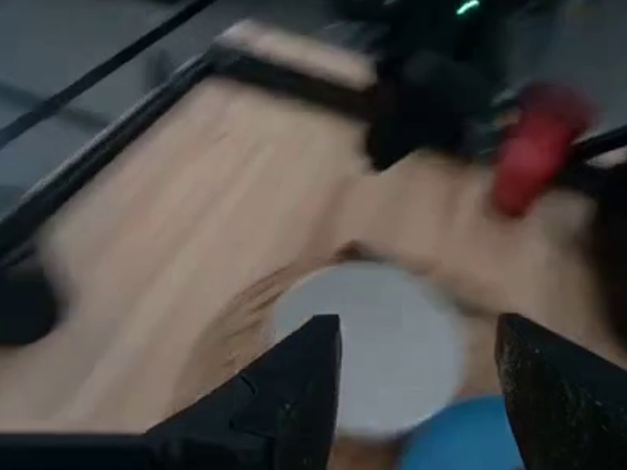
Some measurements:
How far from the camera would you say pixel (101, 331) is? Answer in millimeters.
Maybe 471 millimeters.

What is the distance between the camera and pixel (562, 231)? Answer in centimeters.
Estimated at 63.8 centimeters.

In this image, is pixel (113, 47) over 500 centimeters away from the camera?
No

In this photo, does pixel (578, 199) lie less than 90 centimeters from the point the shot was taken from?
Yes

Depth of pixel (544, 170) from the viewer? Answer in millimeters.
Roughly 593 millimeters from the viewpoint.

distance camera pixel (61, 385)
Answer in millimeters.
Estimated at 433 millimeters.

